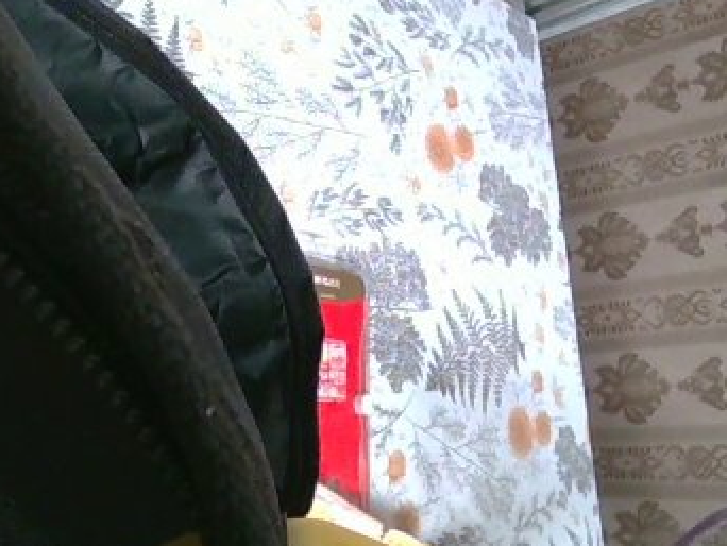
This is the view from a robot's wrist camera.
**Determine whether point [611, 432] is located at a distance greater than 140 cm from the camera. Reply YES or NO.**
NO

**Determine whether point [532, 400] is located at a distance greater than 200 cm from the camera. Reply YES or NO.**
NO

**Determine whether point [700, 24] is located at a distance greater than 190 cm from the camera. Reply YES or NO.**
NO

**Determine whether point [322, 166] is located at a distance greater than 20 cm from the camera. Reply YES or NO.**
YES

**Determine whether point [472, 510] is located at a distance greater than 100 cm from the camera. Reply YES or NO.**
NO

**Determine whether point [617, 527] is located at a distance greater than 100 cm from the camera. Reply YES or NO.**
NO

**Work out how far point [655, 523] is from the camera's viewpoint.**
81.7 cm

**I need the actual distance from point [611, 432] to point [655, 523], not the on-screen one.**
9.1 cm

